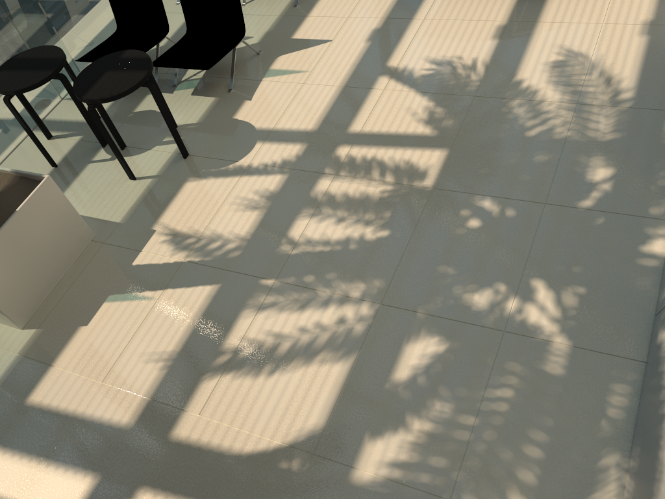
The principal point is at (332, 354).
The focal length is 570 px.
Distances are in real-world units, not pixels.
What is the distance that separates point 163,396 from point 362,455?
141 centimetres

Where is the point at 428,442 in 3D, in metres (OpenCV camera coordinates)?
(0.54, 0.50, 3.22)

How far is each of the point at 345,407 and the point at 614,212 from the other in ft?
7.47

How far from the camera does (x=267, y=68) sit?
222 inches

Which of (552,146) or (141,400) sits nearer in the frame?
(141,400)

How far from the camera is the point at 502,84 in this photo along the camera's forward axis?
4.80 metres

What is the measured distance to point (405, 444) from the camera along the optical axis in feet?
10.6

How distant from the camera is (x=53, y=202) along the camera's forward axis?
4315 mm

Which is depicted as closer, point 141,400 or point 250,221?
point 141,400

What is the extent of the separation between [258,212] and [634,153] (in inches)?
111

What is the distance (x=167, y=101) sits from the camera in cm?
568

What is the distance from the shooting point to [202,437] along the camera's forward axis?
3.52 m

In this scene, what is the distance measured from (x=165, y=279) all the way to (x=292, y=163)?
4.82 feet

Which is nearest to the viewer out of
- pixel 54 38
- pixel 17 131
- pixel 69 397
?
pixel 69 397

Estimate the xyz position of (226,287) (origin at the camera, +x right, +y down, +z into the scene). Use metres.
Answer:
(-0.78, -0.50, 4.16)

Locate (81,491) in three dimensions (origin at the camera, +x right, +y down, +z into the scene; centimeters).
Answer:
(-154, 84, 348)

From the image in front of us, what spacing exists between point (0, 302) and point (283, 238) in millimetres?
2110

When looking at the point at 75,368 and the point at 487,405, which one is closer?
the point at 487,405

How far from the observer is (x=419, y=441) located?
3234 mm

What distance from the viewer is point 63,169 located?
5389mm

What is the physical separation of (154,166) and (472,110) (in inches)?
111

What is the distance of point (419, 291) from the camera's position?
3.80 metres

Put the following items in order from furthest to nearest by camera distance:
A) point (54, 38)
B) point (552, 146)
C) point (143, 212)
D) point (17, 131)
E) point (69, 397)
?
point (17, 131)
point (54, 38)
point (143, 212)
point (552, 146)
point (69, 397)
